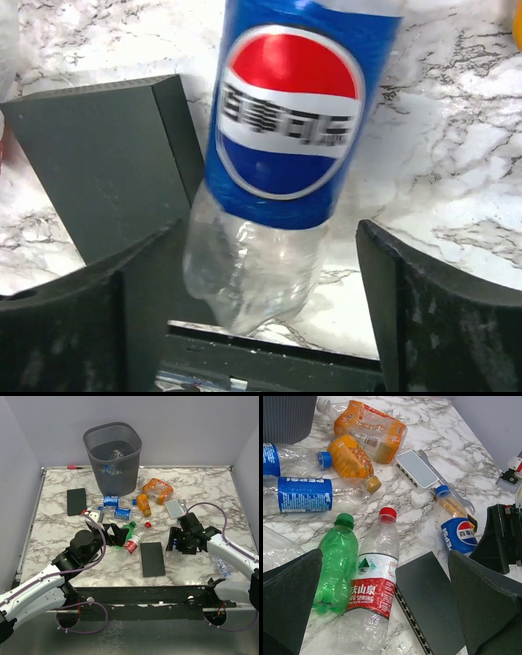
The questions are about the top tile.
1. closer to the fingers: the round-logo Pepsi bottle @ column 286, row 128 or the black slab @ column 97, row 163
round-logo Pepsi bottle
